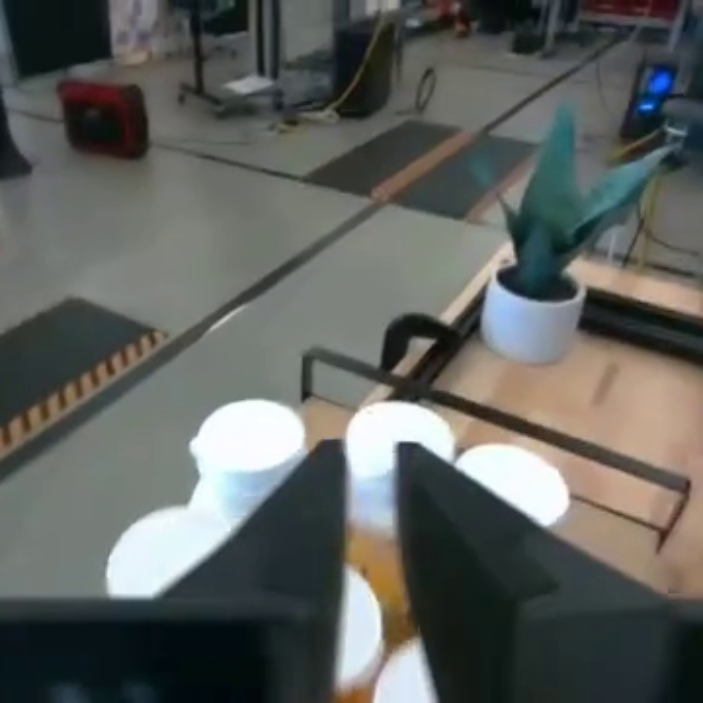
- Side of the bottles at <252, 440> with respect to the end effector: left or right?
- Left, no doubt.
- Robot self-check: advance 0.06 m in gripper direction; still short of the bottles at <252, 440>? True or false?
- True
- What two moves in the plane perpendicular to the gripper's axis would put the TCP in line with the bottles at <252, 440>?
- You'd move 0.033 m left and 0.052 m down.
